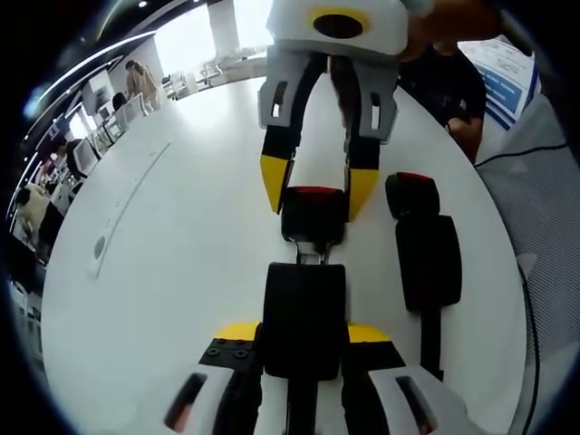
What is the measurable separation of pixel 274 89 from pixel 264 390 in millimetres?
206

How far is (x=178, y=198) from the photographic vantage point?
0.633 feet

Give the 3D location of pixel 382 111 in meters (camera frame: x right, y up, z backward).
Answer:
(0.059, 0.085, -0.107)

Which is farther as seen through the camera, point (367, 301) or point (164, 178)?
point (164, 178)

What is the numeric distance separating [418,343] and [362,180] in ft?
0.428

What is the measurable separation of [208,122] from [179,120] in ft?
0.435

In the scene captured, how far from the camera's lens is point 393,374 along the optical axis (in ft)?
0.164

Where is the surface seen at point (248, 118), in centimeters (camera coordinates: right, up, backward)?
(-8.9, 19.9, -28.3)

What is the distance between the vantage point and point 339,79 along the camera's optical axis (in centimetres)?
10.9

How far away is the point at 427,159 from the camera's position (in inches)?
8.28

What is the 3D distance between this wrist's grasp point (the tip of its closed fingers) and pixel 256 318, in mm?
36

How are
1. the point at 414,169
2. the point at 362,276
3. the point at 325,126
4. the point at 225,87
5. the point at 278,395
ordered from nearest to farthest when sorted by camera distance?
1. the point at 278,395
2. the point at 362,276
3. the point at 414,169
4. the point at 325,126
5. the point at 225,87

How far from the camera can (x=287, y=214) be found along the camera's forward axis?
0.473 feet

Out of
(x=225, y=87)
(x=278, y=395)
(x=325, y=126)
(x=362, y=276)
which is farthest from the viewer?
(x=225, y=87)

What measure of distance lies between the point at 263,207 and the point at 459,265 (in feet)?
0.577

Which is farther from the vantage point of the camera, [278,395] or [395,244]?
[395,244]

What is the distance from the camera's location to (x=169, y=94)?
97.99 inches

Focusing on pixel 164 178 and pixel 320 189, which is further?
pixel 164 178

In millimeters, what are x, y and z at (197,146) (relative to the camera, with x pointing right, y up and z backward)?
(-163, 136, -251)

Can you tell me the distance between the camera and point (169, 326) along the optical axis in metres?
0.118

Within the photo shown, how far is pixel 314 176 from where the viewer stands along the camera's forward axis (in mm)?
194

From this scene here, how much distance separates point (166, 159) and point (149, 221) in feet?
0.434

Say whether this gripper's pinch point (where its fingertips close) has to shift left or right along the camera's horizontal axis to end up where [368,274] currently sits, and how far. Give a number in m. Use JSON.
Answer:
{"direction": "right", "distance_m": 0.049}

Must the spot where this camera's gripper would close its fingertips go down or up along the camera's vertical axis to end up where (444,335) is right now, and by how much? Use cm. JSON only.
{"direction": "down", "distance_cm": 2.5}

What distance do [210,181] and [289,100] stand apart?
5.46 inches

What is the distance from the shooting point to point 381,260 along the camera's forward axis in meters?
0.143

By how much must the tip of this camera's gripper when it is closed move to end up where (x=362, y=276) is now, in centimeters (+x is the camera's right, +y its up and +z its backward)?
(4.4, 2.5, -2.2)
